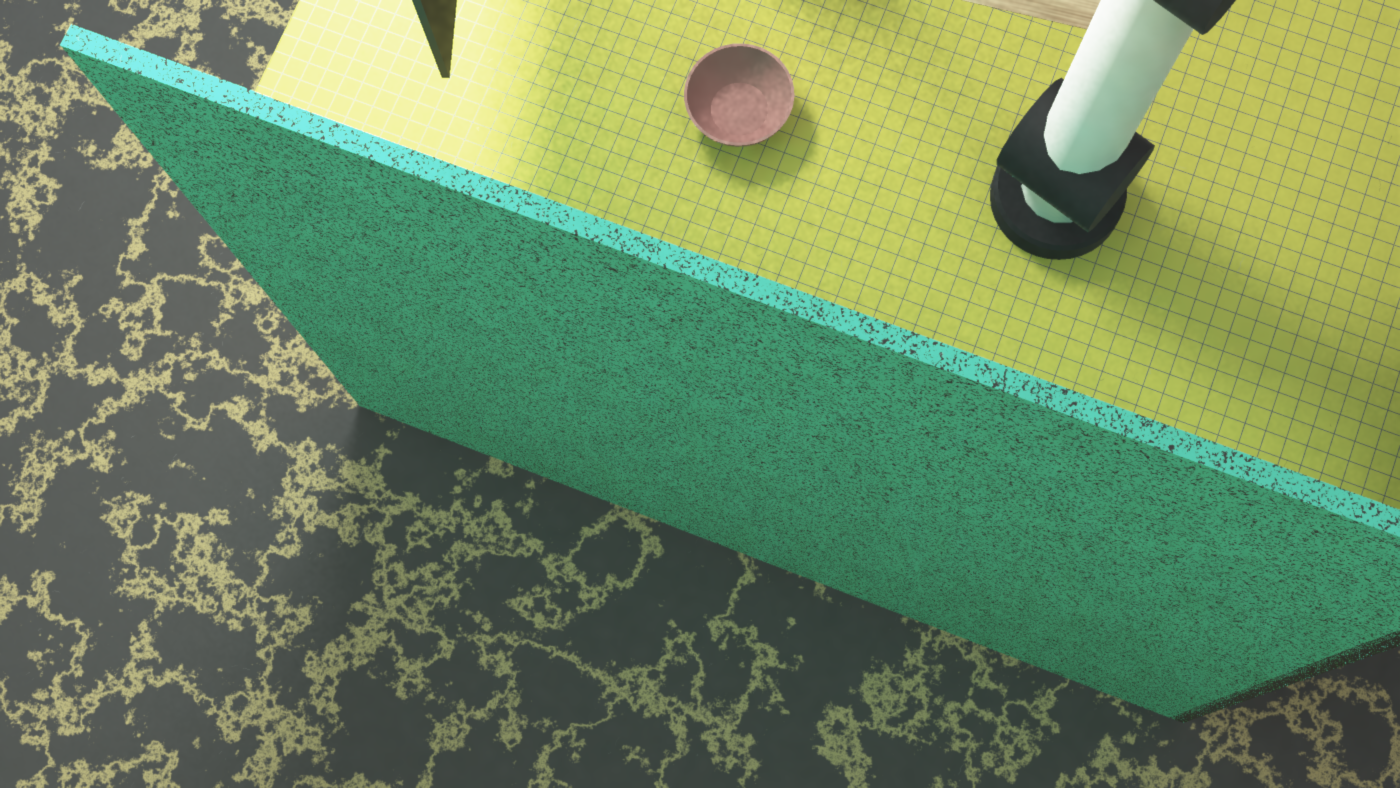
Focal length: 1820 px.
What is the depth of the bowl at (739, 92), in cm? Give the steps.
Physical size ≈ 10.6 cm
Endpoints: (701, 131), (775, 57)
Size in pixels = √((775 - 701)² + (131 - 57)²) = 105 px
Distance = focal length × physical size / size in pixels = 1820 × 10.6 / 105 = 183.7 cm
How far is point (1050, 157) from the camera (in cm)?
166.8
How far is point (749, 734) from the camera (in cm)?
250.5
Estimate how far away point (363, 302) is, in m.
1.977
